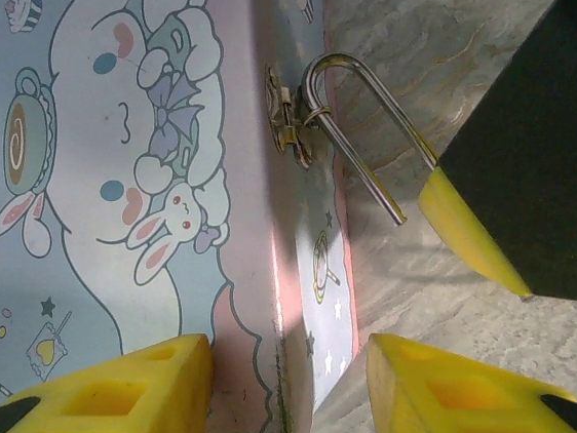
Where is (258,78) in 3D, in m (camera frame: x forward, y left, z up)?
(0.092, 0.007, 0.032)

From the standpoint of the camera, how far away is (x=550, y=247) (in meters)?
0.08

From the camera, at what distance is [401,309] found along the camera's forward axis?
148 mm

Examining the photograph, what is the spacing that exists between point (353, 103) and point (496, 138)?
0.09 metres

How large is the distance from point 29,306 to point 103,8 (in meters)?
0.09

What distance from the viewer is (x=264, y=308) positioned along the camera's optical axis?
88 millimetres

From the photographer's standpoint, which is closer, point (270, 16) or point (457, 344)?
point (270, 16)

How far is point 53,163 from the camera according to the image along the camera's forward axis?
0.11 meters

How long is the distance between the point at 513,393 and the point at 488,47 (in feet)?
0.38

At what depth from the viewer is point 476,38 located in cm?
13.8

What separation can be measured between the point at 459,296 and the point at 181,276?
0.317ft

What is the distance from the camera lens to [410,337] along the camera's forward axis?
14.7 cm

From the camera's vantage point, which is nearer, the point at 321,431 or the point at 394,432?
the point at 394,432

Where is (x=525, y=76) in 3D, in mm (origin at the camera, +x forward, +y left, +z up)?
(63, -37, 22)

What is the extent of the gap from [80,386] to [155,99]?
6.7 cm

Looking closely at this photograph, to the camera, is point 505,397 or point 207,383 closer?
point 505,397

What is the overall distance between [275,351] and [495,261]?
0.168 feet

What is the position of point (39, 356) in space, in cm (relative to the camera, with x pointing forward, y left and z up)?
(11.7, 7.3, -4.1)

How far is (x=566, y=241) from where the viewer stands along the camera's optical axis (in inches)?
2.89

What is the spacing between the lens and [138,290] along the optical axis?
0.10m

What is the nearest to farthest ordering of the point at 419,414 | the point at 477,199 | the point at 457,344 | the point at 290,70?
1. the point at 419,414
2. the point at 477,199
3. the point at 290,70
4. the point at 457,344

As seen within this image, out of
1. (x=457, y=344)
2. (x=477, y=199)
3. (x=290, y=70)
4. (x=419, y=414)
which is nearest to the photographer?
(x=419, y=414)

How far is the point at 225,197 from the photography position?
92 millimetres
